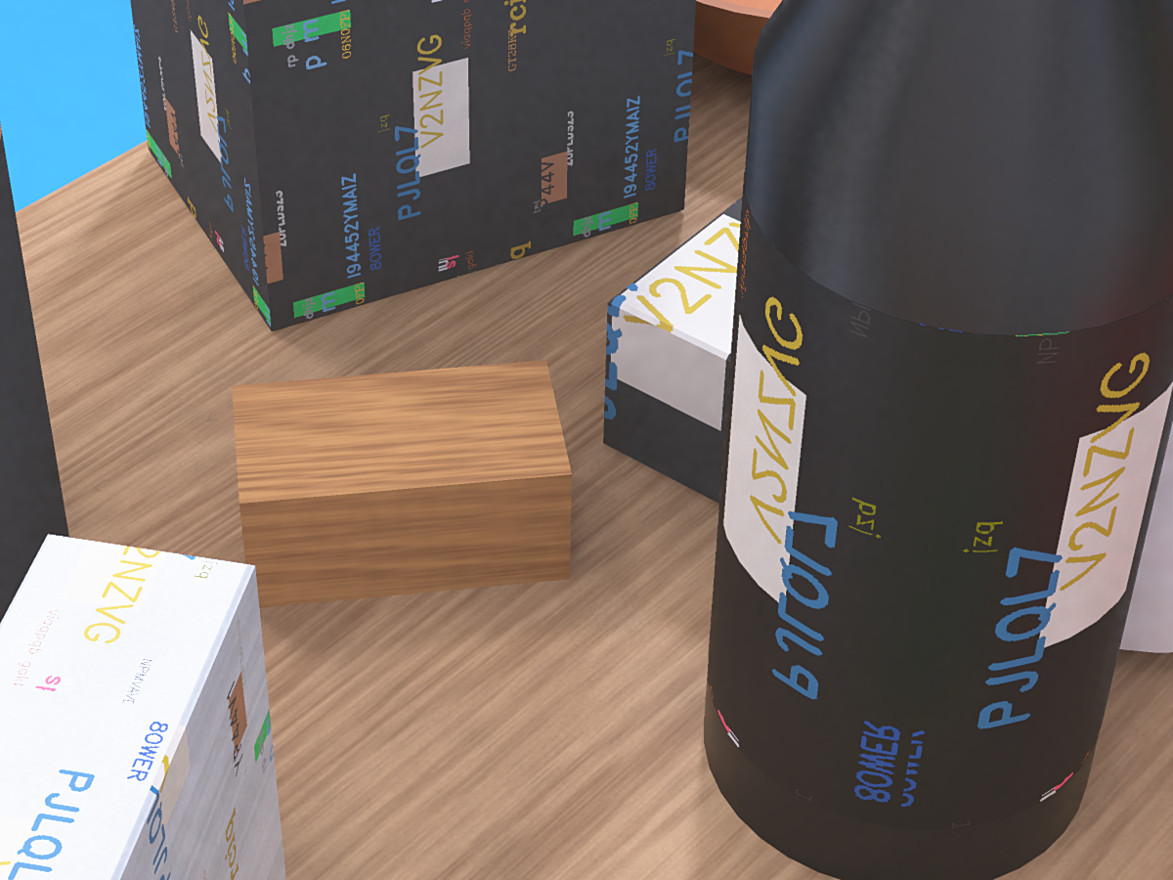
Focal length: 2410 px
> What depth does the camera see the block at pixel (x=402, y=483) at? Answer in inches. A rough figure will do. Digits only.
16
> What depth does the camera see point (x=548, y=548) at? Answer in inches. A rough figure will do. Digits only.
17
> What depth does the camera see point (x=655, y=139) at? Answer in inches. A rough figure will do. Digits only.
20
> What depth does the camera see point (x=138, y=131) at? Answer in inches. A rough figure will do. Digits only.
79
